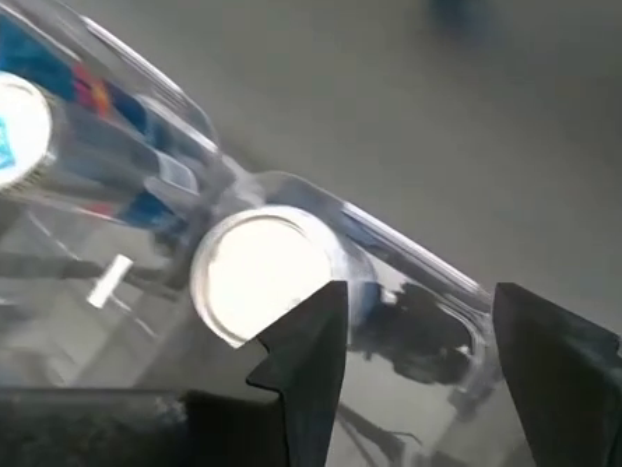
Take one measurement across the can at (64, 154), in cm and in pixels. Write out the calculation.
Actual size ≈ 4.8 cm
Edge pixels: (54, 206), (75, 106)
Size in pixels = sqrt((75 - 54)^2 + (206 - 106)^2) = 102 px
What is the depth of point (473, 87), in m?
0.323
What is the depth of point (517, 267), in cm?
30.0
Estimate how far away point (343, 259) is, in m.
0.195
